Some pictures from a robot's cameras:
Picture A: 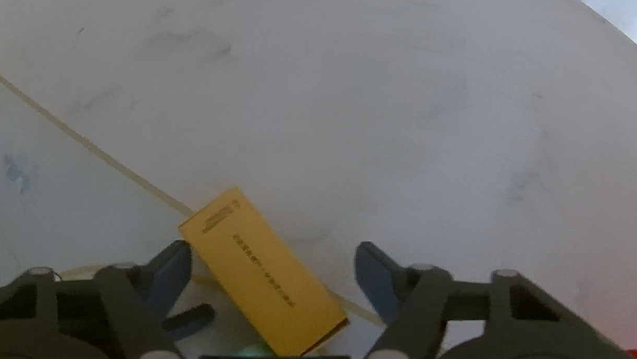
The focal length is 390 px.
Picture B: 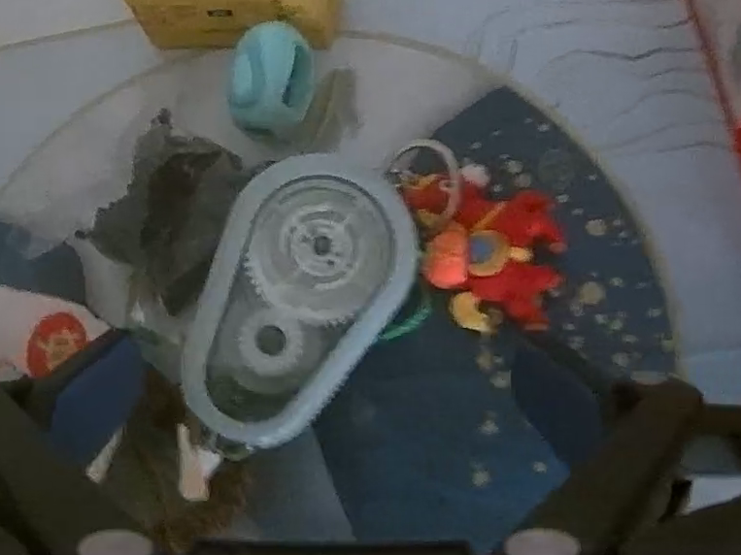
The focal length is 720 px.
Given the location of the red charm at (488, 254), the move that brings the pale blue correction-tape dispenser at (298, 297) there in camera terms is 2.0 inches to the right, 0.4 inches up and 0.1 inches forward.
